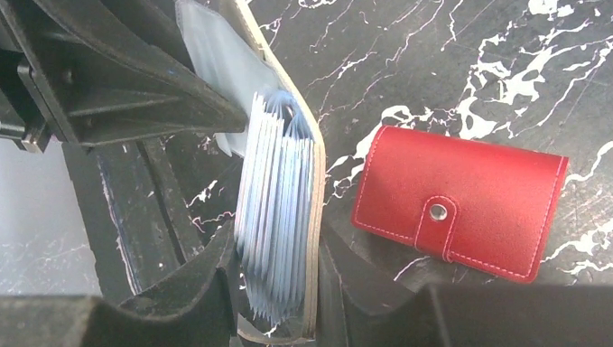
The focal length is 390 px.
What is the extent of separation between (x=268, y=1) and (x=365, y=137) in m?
0.170

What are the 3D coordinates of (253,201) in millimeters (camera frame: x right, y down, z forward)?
(-17, 9, 121)

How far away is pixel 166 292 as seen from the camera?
3.13 inches

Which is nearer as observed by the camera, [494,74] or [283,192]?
[283,192]

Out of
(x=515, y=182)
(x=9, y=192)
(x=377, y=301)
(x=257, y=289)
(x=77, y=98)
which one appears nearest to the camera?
(x=377, y=301)

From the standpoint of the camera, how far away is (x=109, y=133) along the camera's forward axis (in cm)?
18.0

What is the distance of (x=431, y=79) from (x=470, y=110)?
1.39 inches

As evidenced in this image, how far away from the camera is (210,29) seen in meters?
0.158

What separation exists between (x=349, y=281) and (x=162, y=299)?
39 millimetres

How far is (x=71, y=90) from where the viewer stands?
0.516 ft

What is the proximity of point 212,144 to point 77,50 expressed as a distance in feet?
0.738

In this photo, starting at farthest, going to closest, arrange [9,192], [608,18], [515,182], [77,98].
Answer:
1. [9,192]
2. [608,18]
3. [515,182]
4. [77,98]

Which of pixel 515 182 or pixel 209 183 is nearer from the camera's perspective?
pixel 515 182

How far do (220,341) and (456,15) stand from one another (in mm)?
270

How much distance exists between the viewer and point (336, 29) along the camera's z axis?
0.321 meters

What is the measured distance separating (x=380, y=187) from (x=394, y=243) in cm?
4.8

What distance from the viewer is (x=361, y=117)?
0.975 feet

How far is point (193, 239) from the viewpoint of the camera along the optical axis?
1.198 feet

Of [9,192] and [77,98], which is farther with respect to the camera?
[9,192]

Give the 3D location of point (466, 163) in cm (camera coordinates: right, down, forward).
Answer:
(8.9, -0.6, 22.4)

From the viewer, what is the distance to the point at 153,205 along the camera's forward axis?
1.326 feet

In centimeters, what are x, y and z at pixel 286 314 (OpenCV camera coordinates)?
(-0.6, 4.0, 11.0)

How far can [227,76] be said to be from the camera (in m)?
0.166
